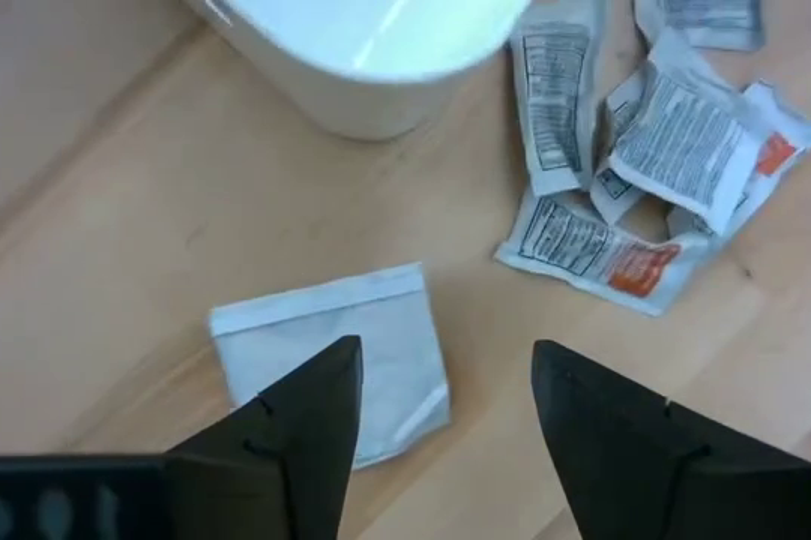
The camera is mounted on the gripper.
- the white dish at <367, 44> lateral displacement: Left: 1.5 centimetres.
